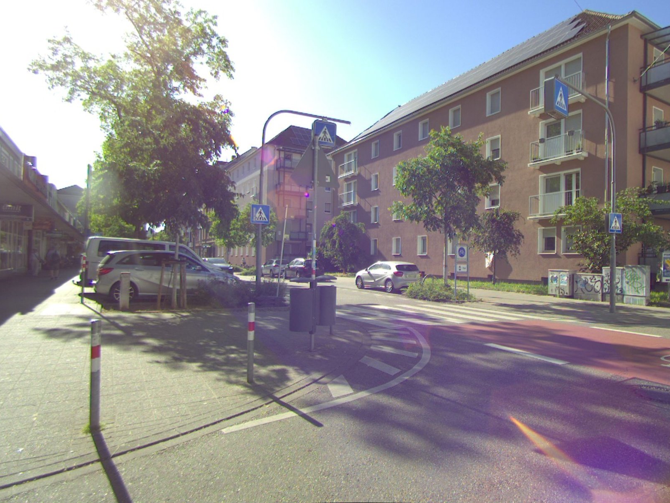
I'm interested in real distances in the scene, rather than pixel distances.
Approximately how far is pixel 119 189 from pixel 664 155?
2362cm

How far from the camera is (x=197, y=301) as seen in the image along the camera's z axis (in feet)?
40.6

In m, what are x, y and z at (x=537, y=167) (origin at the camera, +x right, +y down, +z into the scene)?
(11.14, -4.42, 21.96)

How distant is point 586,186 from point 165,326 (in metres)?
19.9

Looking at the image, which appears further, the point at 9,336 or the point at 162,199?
the point at 162,199

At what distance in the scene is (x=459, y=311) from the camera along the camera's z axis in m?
11.2

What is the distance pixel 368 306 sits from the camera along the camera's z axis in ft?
39.9

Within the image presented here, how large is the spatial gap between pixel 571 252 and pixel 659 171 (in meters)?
5.91

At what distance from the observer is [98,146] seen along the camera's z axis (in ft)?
68.0

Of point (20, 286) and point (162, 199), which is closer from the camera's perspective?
point (162, 199)

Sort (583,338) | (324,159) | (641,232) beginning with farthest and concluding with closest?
(641,232)
(583,338)
(324,159)

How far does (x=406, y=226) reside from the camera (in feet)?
105

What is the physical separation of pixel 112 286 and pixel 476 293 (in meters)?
13.4

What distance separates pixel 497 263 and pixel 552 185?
5234 millimetres

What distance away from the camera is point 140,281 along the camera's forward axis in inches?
500

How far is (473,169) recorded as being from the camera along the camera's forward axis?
583 inches

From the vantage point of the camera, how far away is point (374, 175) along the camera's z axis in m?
37.3

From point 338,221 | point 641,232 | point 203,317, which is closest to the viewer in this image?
point 203,317

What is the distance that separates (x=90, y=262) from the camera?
1430cm

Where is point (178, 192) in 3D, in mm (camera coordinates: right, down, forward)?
(-3741, -1367, 10200)

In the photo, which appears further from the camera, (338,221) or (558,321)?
(338,221)

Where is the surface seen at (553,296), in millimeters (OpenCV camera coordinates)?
(8692, 1721, 15787)

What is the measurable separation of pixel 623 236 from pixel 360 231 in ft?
80.3
